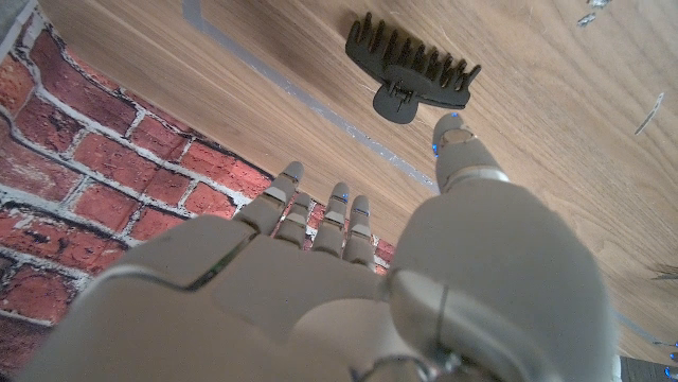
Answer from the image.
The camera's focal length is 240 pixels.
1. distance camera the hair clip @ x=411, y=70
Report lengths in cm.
That's 17.3 cm.
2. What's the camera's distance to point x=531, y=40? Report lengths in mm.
171 mm, roughly.
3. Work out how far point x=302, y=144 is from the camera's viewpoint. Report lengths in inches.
14.9 in from the camera.
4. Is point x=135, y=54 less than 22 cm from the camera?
No.
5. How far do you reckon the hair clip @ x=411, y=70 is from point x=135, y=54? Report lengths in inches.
Estimated: 15.8 in.
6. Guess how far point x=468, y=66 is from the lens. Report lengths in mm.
Looks like 199 mm.
